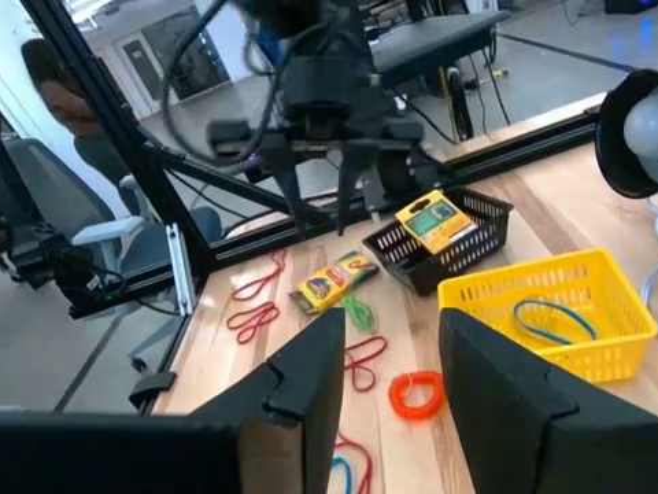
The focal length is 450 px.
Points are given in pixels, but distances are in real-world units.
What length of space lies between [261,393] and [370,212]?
0.657 meters

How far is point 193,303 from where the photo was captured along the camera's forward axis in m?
0.714

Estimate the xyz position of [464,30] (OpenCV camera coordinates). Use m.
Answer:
(0.323, -0.515, 1.047)

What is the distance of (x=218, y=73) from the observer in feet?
16.754

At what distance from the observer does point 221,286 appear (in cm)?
73.6

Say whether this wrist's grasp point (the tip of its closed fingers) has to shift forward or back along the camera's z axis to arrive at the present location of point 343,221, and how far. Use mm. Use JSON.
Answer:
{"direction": "forward", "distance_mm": 285}

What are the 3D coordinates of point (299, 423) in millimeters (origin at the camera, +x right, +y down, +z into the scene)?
(-4, 23, 57)

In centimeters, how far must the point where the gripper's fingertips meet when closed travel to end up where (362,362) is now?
37.3

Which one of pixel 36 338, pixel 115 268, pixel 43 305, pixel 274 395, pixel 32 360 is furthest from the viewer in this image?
pixel 43 305

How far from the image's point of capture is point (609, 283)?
0.370 meters

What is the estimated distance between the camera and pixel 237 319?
63.5 cm

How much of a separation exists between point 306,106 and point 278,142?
38mm

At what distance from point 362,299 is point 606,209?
1.034 feet

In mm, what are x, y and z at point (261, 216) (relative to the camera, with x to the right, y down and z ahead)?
(-134, -61, 898)

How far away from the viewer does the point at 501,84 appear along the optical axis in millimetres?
3754

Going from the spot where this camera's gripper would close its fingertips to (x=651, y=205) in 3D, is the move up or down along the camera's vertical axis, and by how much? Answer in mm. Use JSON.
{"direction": "up", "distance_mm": 66}

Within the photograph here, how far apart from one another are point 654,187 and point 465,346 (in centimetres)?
40.9

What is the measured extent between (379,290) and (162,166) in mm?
386

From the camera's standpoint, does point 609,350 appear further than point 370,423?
No

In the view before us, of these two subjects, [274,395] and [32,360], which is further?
[32,360]

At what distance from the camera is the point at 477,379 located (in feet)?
0.259

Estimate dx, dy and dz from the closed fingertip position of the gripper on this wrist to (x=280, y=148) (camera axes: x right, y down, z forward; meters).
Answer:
(-0.055, -0.098, 0.253)

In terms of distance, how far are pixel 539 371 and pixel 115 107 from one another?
70.5cm

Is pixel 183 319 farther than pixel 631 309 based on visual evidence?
Yes

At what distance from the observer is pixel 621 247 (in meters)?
0.458

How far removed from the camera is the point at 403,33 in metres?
1.297

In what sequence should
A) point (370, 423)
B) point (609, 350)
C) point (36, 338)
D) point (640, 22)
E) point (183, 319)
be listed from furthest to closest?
point (640, 22) → point (36, 338) → point (183, 319) → point (370, 423) → point (609, 350)
